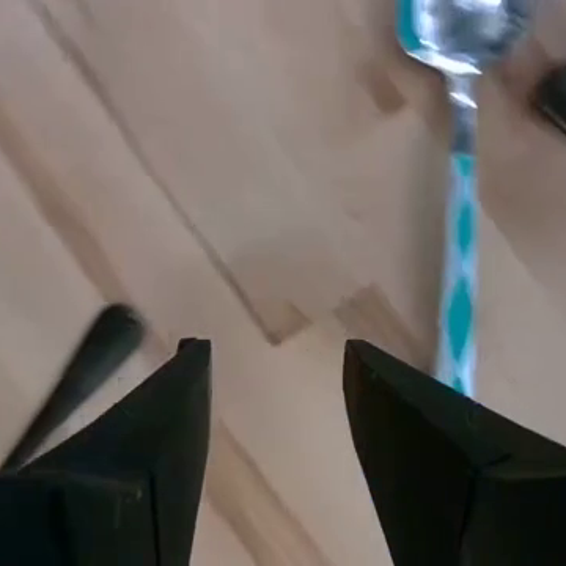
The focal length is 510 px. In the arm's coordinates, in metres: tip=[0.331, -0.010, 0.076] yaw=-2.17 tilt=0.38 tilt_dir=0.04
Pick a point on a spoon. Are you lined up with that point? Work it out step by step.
Spoon: pixel (458, 33)
Going straight down, the gripper lands at: (319, 318)
Gap right in the picture ≈ 0.043 m
Gap up in the picture ≈ 0.092 m
Picture right, in the arm's axes = (cos(yaw), sin(yaw)) = (cos(-2.17), sin(-2.17)) = (-0.564, -0.826)
Picture up, in the arm's axes = (-sin(yaw), cos(yaw)) = (0.826, -0.564)
Move = gap right × picture right + gap up × picture up = 0.043 × (-0.564, -0.826) + 0.092 × (0.826, -0.564) = (0.052, -0.087) m
New position = tip + move = (0.331, -0.010) + (0.052, -0.087) = (0.383, -0.097) m
Length of the move = √(0.052² + (-0.087)²) = 0.101 m
Lined up (within 0.02 m)? 0.101 ≥ 0.02, so no
